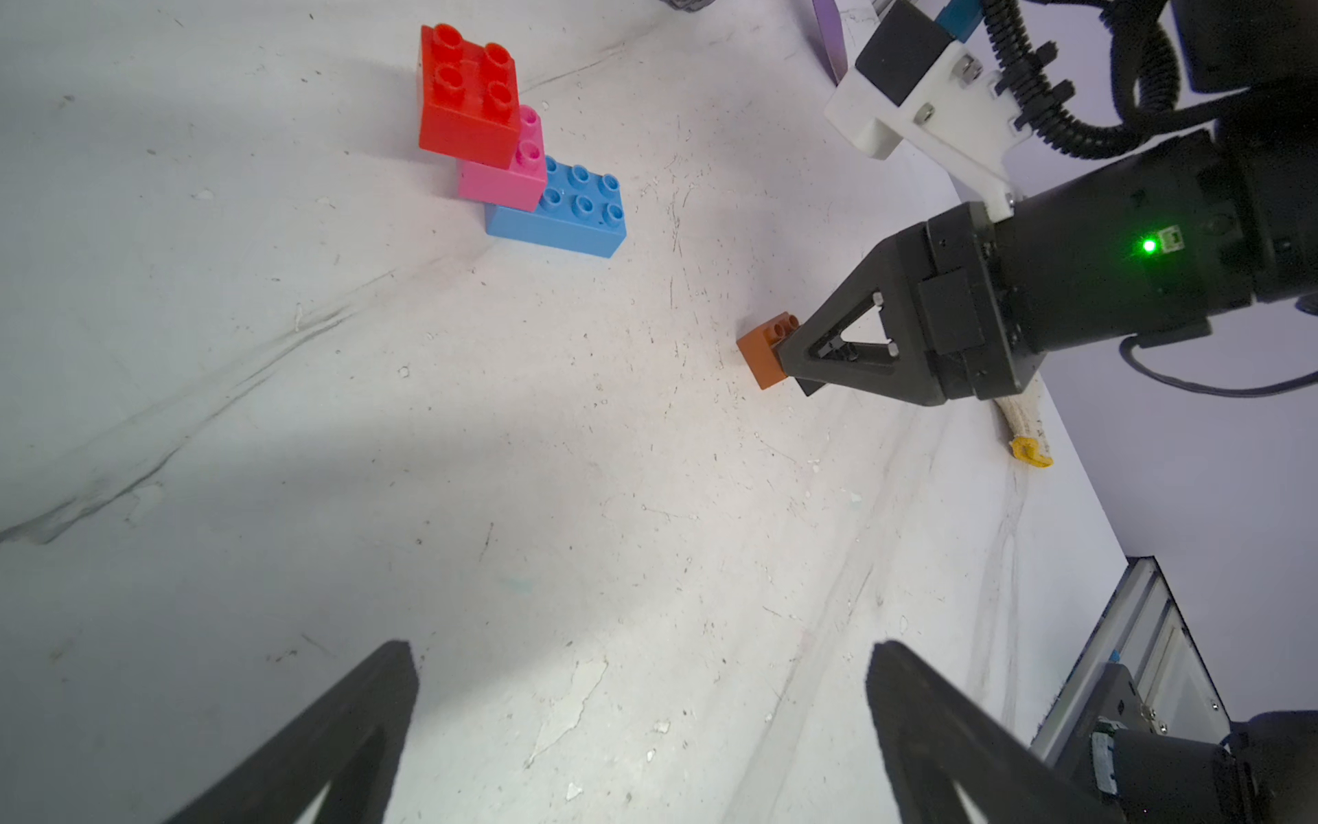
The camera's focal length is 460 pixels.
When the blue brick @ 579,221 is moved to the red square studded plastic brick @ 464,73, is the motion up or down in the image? up
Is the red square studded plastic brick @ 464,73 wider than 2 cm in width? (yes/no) yes
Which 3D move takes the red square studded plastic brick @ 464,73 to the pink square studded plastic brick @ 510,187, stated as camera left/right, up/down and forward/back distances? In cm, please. right: 0.8 cm / down: 2.5 cm / forward: 2.6 cm
